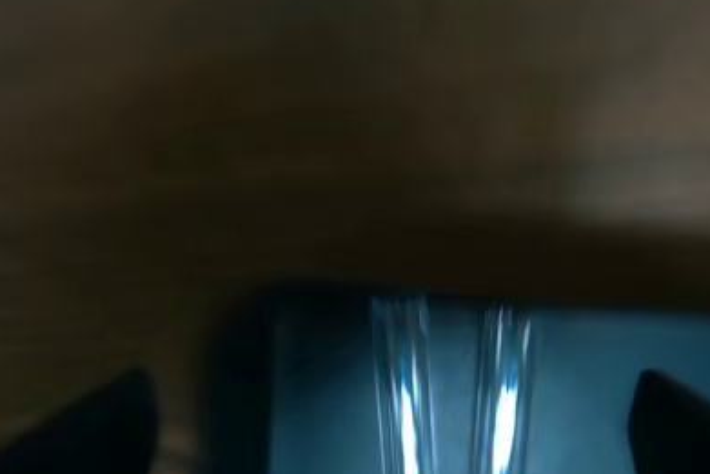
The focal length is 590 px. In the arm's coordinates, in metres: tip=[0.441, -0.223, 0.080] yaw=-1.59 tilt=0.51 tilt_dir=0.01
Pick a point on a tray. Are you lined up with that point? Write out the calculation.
Tray: at (311, 387)
Going straight down, the gripper lands at: (399, 318)
Gap right in the picture ≈ -0.027 m
Gap up in the picture ≈ -0.023 m
Picture right, in the arm's axes = (cos(yaw), sin(yaw)) = (cos(-1.59), sin(-1.59)) = (-0.019, -1.000)
Picture up, in the arm's axes = (-sin(yaw), cos(yaw)) = (1.000, -0.019)
Move = gap right · picture right + gap up · picture up = -0.027 · (-0.019, -1.000) + (-0.023) · (1.000, -0.019) = (-0.022, 0.027) m
Goal = tip + move = (0.441, -0.223) + (-0.022, 0.027) = (0.419, -0.196) m
Length of the move = √((-0.022)² + 0.027²) = 0.035 m
Lined up (within 0.02 m)? 0.035 ≥ 0.02, so no
